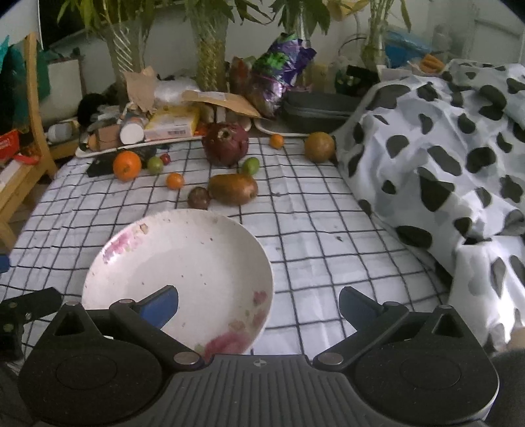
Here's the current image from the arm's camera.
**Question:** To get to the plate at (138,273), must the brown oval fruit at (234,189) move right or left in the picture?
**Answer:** Left

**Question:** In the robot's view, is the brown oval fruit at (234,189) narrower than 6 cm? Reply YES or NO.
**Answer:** YES

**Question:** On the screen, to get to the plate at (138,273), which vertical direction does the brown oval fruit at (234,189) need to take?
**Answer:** Down

